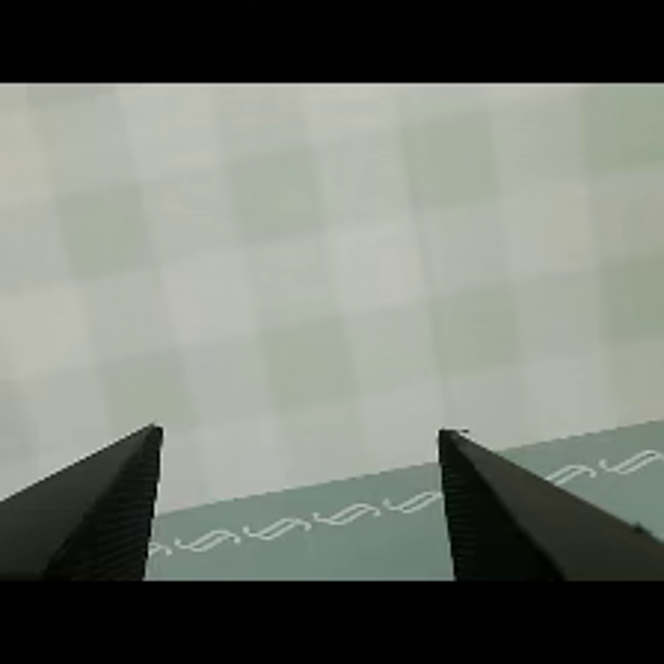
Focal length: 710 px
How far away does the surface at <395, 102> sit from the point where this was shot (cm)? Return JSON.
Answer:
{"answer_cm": 30.8}
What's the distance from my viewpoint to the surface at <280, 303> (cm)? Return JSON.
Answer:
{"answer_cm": 32.5}
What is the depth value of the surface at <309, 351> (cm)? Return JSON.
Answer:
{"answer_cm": 32.9}
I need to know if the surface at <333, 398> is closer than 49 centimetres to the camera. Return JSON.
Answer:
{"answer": true}
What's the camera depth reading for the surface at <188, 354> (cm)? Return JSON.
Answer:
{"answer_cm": 33.0}
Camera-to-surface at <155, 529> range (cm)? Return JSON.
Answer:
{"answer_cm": 34.5}
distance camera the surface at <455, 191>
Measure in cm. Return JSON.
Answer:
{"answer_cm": 31.5}
